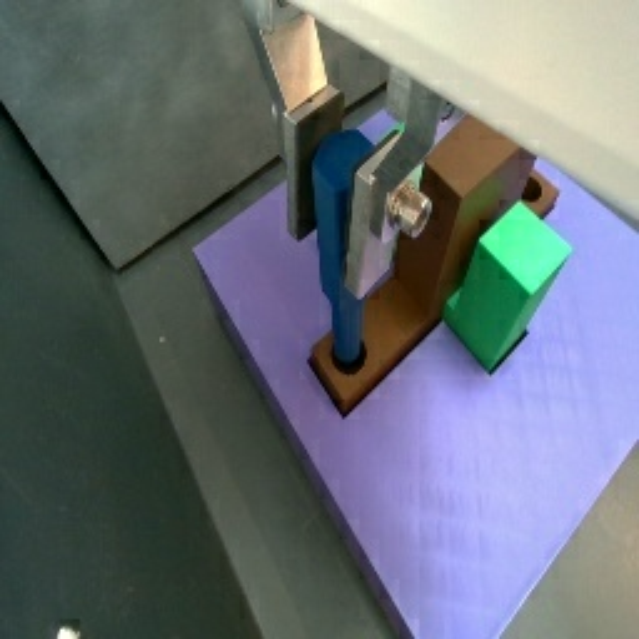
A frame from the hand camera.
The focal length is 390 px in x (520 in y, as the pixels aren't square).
(1) For this photo, is the surface at column 98, row 338 or the surface at column 405, row 43 closer to the camera?
Solution: The surface at column 405, row 43.
(2) For this photo, is the surface at column 136, row 123 or the surface at column 525, row 265 closer to the camera?
Solution: The surface at column 525, row 265.
(3) For this photo, is the surface at column 88, row 33 or the surface at column 448, row 535 closer to the camera?
Solution: The surface at column 448, row 535.
